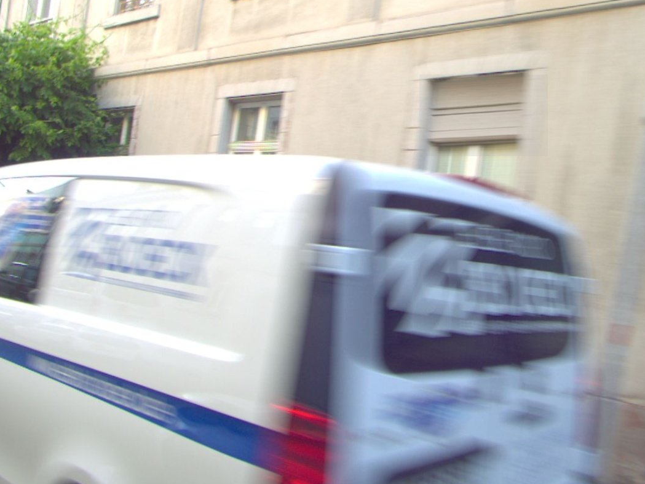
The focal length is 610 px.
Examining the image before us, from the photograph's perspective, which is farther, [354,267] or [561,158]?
[561,158]

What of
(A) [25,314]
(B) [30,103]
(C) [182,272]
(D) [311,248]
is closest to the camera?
(D) [311,248]

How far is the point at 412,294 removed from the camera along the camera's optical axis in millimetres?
1603

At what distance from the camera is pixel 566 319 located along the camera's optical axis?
2.36 meters

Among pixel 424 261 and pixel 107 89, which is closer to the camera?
pixel 424 261

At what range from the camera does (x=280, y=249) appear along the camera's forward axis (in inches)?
57.5

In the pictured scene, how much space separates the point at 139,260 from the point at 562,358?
166cm

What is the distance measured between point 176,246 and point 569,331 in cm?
154

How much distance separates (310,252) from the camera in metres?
1.33

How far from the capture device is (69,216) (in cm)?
258

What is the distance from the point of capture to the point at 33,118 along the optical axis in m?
9.31

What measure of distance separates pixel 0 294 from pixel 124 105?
25.4ft

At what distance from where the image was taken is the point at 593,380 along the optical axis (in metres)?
2.55

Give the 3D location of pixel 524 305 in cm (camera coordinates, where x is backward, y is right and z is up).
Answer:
(-205, 71, -21)

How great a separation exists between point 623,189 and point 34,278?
436 cm

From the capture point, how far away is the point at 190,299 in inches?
72.4

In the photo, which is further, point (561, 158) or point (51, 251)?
point (561, 158)

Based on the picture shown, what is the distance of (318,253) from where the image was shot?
4.83 ft

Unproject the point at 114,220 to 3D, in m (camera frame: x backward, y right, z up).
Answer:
(-2.34, -0.75, 0.07)

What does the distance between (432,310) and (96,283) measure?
1.24 m

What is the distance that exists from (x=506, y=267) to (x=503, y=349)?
270 millimetres

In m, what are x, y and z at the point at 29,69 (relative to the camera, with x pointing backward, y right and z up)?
(-9.32, -4.09, 2.33)

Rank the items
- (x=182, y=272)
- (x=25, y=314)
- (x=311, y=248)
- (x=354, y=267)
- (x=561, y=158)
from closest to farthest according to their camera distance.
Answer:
(x=354, y=267) < (x=311, y=248) < (x=182, y=272) < (x=25, y=314) < (x=561, y=158)
